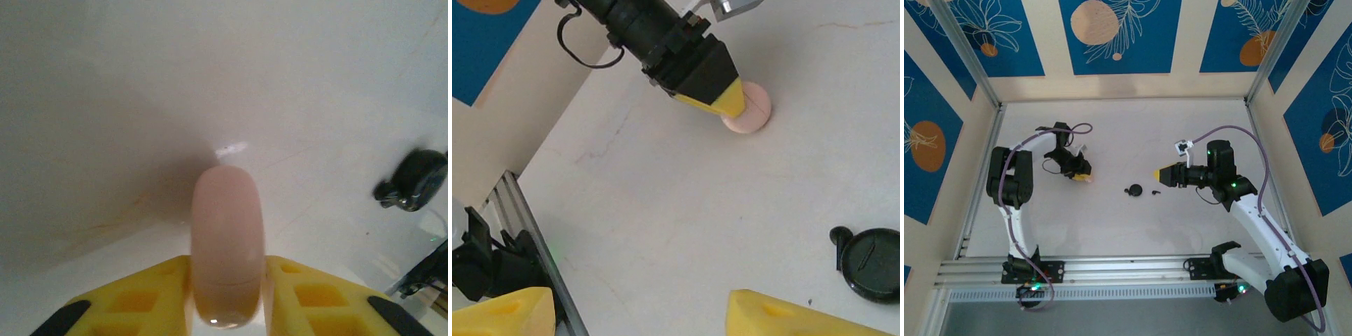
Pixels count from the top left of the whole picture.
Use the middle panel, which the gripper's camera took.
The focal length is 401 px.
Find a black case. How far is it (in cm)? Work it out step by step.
Position in the image: (881, 265)
Endpoints: (876, 301), (879, 227)
Size in pixels = sqrt((879 - 876)**2 + (301 - 227)**2) = 74 px
Physical size ~ 4.7 cm
Depth = focal length * physical size / size in pixels = 401 * 4.7 / 74 = 25.5 cm
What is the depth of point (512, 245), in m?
0.608
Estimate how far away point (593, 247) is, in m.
0.501
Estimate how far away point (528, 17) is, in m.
0.721
